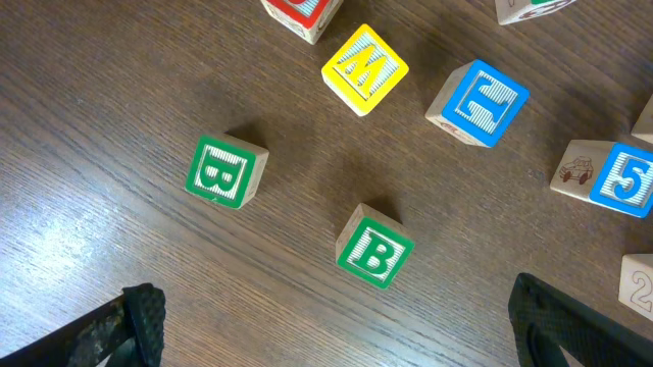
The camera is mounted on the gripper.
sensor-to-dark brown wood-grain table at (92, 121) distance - 194 millimeters
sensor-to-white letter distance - 152 millimeters
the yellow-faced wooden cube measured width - 32 millimeters
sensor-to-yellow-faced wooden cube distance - 153 millimeters
